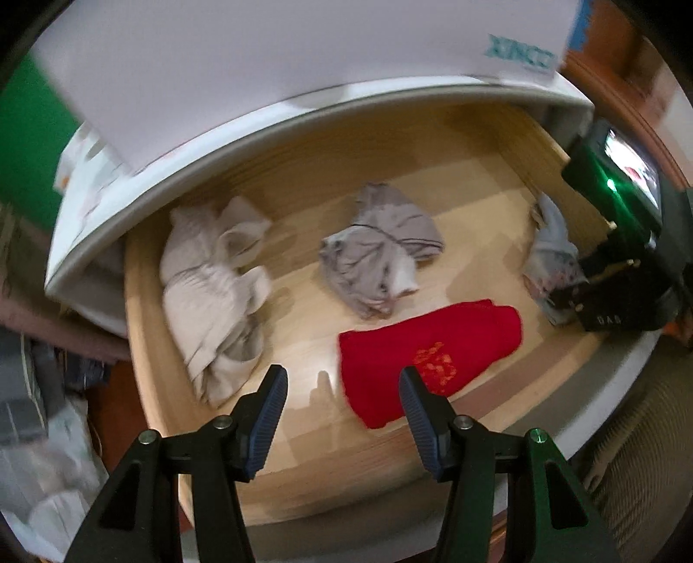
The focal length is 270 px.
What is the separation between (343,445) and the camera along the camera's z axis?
7.25 inches

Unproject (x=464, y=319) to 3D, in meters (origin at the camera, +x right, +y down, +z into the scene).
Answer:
(0.080, 0.014, 0.162)

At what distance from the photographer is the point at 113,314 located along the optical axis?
15.9 centimetres

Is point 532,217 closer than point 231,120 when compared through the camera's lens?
No

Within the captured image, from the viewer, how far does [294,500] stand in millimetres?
112

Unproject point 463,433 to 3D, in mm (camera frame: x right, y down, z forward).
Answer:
(37, 41, 67)

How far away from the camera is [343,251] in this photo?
7.07 inches

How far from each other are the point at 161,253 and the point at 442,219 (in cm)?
26.3

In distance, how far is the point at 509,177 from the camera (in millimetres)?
243

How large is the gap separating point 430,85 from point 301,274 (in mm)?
173

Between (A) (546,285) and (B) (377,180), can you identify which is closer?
(A) (546,285)

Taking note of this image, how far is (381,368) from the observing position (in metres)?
0.161

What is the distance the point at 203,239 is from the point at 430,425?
0.181 m

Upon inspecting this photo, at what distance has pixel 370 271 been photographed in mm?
174

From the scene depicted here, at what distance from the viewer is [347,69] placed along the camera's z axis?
0.303 feet

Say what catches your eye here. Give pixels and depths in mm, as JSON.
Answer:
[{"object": "beige ribbed garment", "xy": [212, 295], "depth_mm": 158}, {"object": "red roll", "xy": [429, 355], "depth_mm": 158}]

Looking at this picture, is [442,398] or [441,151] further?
[441,151]

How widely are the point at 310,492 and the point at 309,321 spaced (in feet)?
0.426
